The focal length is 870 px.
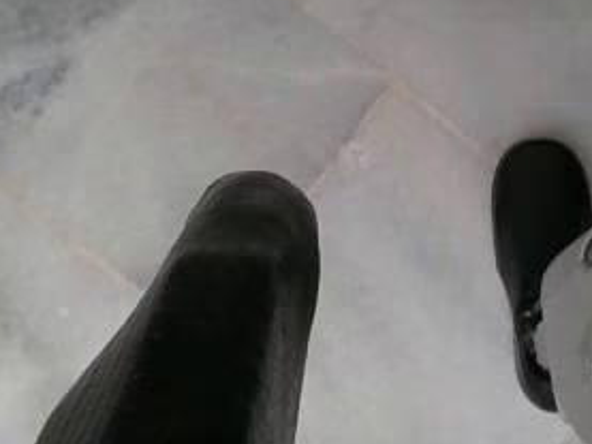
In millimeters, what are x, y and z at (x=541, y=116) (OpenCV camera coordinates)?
(179, -77, 615)

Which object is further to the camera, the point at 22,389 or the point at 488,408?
the point at 22,389

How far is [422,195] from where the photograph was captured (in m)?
0.642

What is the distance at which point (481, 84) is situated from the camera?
0.620 meters

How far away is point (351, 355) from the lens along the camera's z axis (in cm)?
67.3

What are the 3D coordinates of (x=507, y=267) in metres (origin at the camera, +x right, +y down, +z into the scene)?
(0.150, 0.033, 0.605)

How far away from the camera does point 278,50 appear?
64.7 centimetres

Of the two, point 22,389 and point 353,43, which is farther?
point 22,389

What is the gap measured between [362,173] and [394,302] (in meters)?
0.100

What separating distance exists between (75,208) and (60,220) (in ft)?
0.054

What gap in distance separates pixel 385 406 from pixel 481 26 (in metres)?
0.297

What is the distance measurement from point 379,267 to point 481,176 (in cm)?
10.4

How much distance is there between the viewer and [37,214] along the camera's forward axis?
70.9 cm

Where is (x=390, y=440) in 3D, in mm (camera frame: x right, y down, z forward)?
(74, 169, 677)

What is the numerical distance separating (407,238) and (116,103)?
0.244 meters

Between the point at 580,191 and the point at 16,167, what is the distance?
433 millimetres

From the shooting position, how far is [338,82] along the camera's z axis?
64.1 centimetres

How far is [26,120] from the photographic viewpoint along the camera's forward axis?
69.7 cm

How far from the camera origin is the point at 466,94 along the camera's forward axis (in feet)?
2.045

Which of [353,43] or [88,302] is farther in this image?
[88,302]

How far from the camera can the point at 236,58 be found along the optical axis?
25.75 inches
